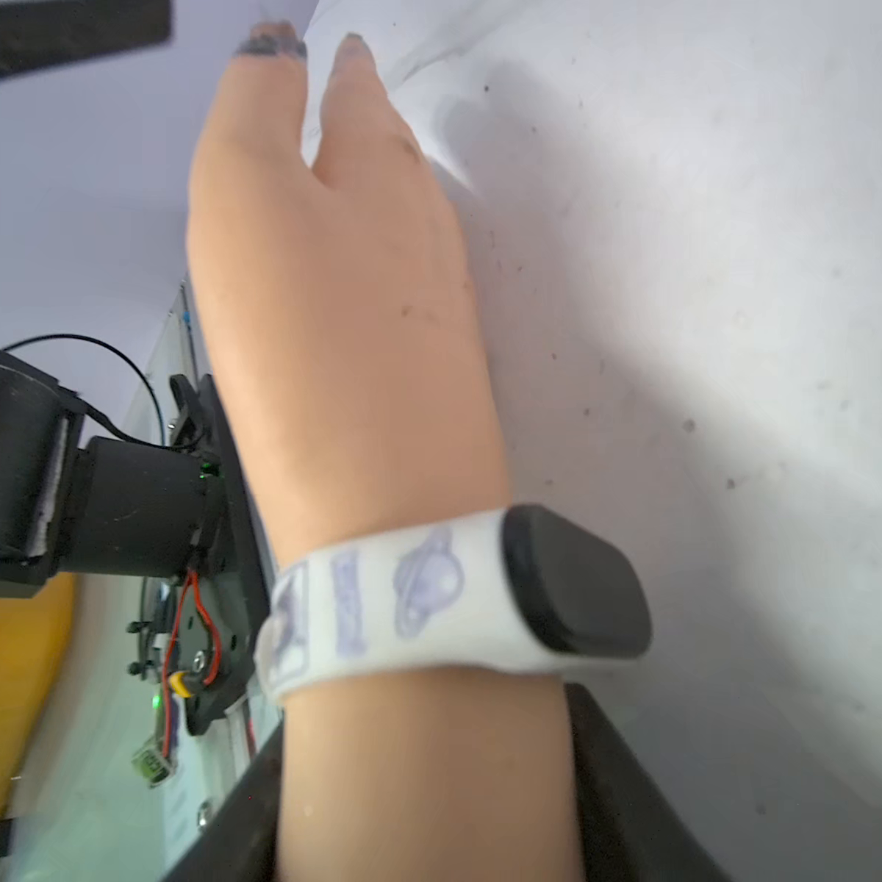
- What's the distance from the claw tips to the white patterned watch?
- 1.7 inches away.
